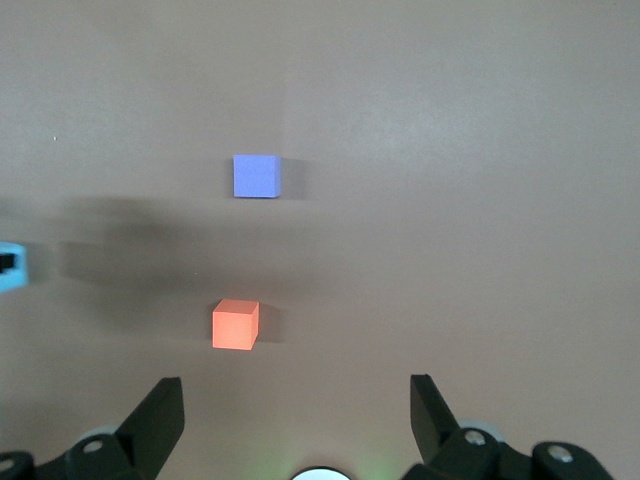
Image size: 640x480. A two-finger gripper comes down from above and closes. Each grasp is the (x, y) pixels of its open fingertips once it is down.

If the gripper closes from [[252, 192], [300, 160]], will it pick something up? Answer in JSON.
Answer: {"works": false, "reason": "finger_hits_object"}

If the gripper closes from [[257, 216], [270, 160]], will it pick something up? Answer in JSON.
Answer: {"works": false, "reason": "finger_hits_object"}

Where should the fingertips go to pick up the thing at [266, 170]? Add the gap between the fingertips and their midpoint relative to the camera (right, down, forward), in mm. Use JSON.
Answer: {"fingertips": [[250, 150], [269, 200]], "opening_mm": 81, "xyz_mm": [-94, -99, 585]}

